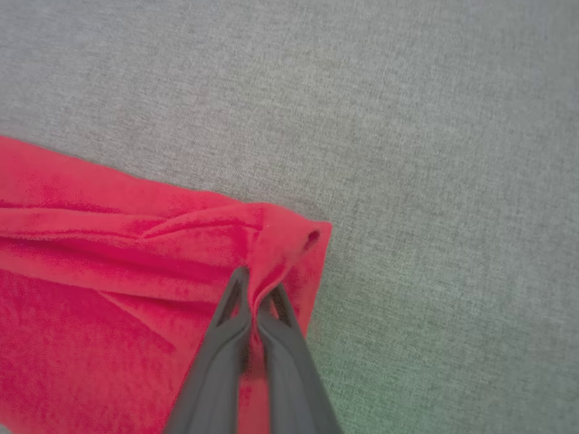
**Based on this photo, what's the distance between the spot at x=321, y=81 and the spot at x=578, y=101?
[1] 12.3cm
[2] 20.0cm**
1

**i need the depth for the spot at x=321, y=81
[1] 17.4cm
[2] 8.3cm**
1

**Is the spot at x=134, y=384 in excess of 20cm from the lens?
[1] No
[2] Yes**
1

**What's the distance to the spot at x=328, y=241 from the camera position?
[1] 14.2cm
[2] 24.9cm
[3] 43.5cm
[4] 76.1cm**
1

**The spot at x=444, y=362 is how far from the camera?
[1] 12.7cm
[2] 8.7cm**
1

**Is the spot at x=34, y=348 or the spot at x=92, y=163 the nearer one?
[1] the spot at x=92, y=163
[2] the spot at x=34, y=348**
2

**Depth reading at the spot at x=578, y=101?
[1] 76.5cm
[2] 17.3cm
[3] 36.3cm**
2

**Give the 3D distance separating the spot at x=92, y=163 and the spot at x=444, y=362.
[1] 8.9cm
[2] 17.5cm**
2

